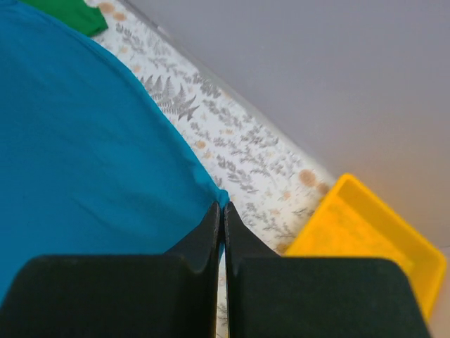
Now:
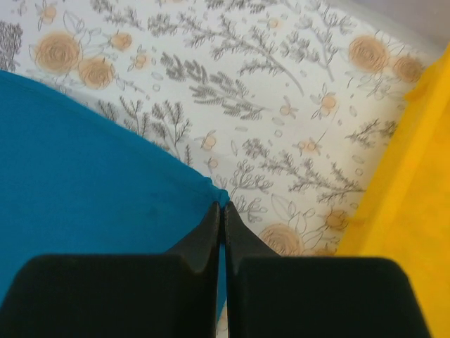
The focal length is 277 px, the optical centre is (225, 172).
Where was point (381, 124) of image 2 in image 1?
[308, 210]
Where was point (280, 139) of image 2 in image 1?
[263, 205]
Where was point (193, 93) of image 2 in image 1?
[228, 175]
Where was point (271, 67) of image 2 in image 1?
[264, 173]
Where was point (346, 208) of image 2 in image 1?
[286, 243]
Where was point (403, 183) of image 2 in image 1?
[308, 230]
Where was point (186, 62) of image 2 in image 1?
[227, 161]
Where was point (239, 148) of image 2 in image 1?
[244, 205]
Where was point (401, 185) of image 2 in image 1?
[307, 230]
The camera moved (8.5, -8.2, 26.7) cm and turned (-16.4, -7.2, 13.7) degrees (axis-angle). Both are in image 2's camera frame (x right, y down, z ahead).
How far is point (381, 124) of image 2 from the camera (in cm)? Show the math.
Same point in image 1: (308, 210)
Lens distortion: small
With the camera's turn undone = (308, 210) rotated by (16.4, 7.2, -13.7) degrees = (346, 104)
Shift in x = 346 − 381 = -35 px
Pixels from centre = 346 − 225 = 121 px
Depth = (focal length × move right − pixels from centre × move ahead) / shift = (277 × 8.5 − 121 × 26.7) / (-35) = (2354.5 − 3230.7) / (-35) = -876.2 / (-35) = 25.0 cm
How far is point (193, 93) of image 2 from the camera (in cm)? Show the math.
Same point in image 1: (228, 175)
Lens distortion: small
With the camera's turn undone = (228, 175) rotated by (16.4, 7.2, -13.7) degrees = (255, 89)
Shift in x = 255 − 193 = 62 px
Pixels from centre = 255 − 225 = 30 px
Depth = (focal length × move right − pixels from centre × move ahead) / shift = (277 × 8.5 − 30 × 26.7) / 62 = (2354.5 − 801) / 62 = 1553.5 / 62 = 25.1 cm
